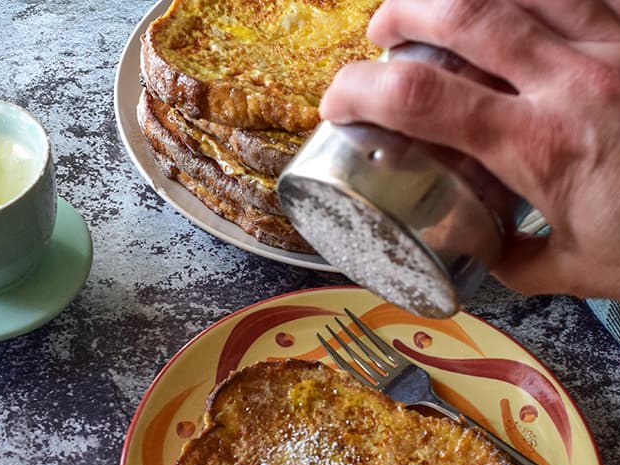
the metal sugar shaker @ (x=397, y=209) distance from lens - 49.7 centimetres
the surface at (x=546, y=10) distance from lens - 51.0 centimetres
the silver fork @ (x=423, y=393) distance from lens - 64.9 centimetres
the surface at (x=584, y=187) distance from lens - 50.3 centimetres
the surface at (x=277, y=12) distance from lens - 75.9 centimetres
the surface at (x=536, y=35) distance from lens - 49.9 centimetres
